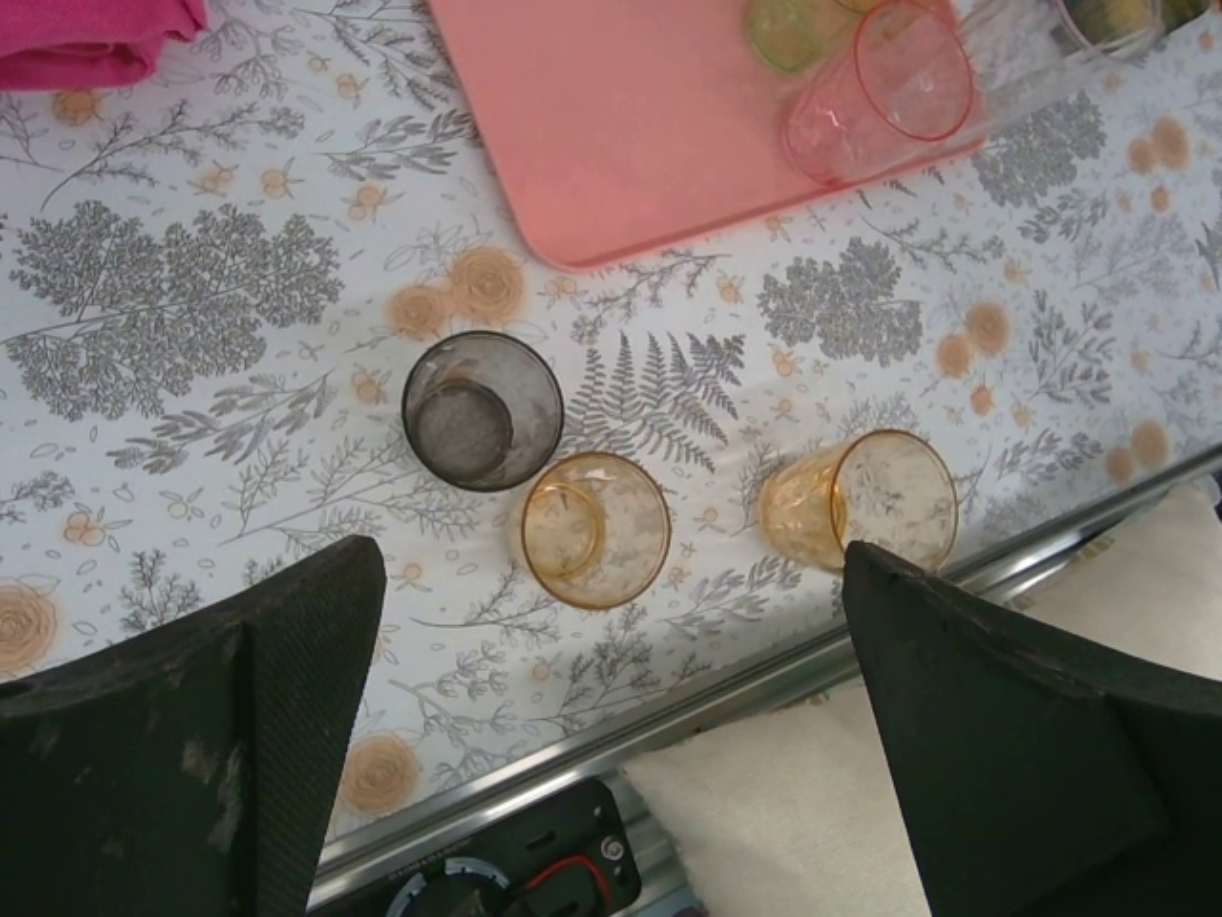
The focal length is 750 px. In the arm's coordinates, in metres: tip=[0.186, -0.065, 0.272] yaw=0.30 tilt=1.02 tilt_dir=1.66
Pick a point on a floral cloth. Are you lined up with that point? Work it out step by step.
Floral cloth: pixel (243, 234)
Spot straight below the gripper: (452, 550)
Offset right in the picture: about -0.111 m
Offset up in the picture: about 0.161 m
Picture right, in the arm's axes = (cos(yaw), sin(yaw)) = (cos(0.30), sin(0.30)) = (0.955, 0.296)
Picture up, in the arm's axes = (-sin(yaw), cos(yaw)) = (-0.296, 0.955)
Move = offset right * picture right + offset up * picture up = -0.111 * (0.955, 0.296) + 0.161 * (-0.296, 0.955) = (-0.154, 0.121) m
New position = tip + move = (0.186, -0.065) + (-0.154, 0.121) = (0.032, 0.056) m
Length of the move = sqrt((-0.154)^2 + 0.121^2) = 0.196 m
Lined up (within 0.02 m)? 0.196 >= 0.02, so no
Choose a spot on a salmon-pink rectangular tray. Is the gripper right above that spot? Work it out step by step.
Salmon-pink rectangular tray: pixel (631, 115)
Spot straight below the gripper: (452, 550)
Offset right in the picture: about 0.101 m
Offset up in the picture: about 0.266 m
Picture right, in the arm's axes = (cos(yaw), sin(yaw)) = (cos(0.30), sin(0.30)) = (0.955, 0.296)
Picture up, in the arm's axes = (-sin(yaw), cos(yaw)) = (-0.296, 0.955)
Move = offset right * picture right + offset up * picture up = 0.101 * (0.955, 0.296) + 0.266 * (-0.296, 0.955) = (0.018, 0.284) m
New position = tip + move = (0.186, -0.065) + (0.018, 0.284) = (0.204, 0.219) m
Length of the move = sqrt(0.018^2 + 0.284^2) = 0.285 m
Lined up (within 0.02 m)? 0.285 >= 0.02, so no
